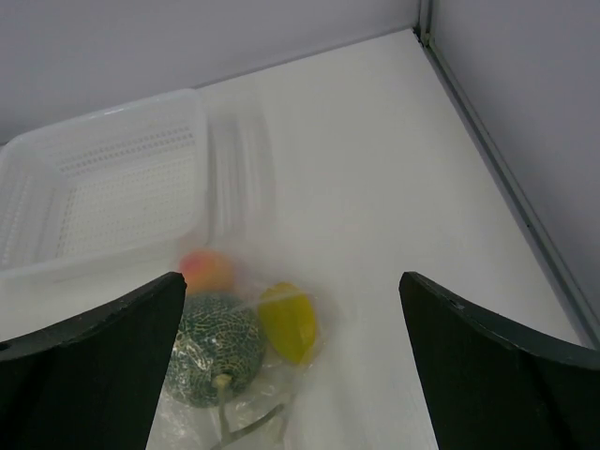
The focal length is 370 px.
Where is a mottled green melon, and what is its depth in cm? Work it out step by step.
Location: (219, 339)
Edge pixels: (203, 406), (233, 295)
Size in pixels = √((233 − 203)² + (406 − 295)²) = 115 px
Real size ≈ 11.3 cm
Distance = focal length × real size / size in pixels = 370 × 11.3 / 115 = 36.4 cm
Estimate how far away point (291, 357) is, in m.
0.413
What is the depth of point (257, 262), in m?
0.505
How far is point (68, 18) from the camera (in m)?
0.596
